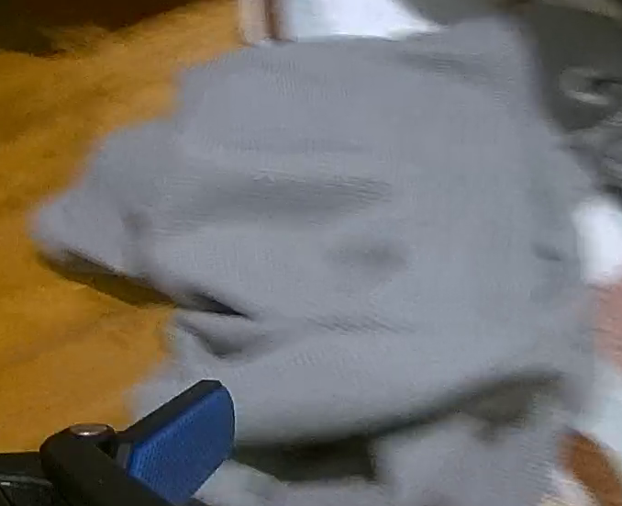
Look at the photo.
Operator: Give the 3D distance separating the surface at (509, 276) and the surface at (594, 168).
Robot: about 0.112 m
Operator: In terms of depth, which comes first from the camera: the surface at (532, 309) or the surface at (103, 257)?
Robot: the surface at (532, 309)
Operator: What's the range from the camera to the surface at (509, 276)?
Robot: about 0.281 m
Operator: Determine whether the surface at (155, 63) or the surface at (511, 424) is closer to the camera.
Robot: the surface at (511, 424)
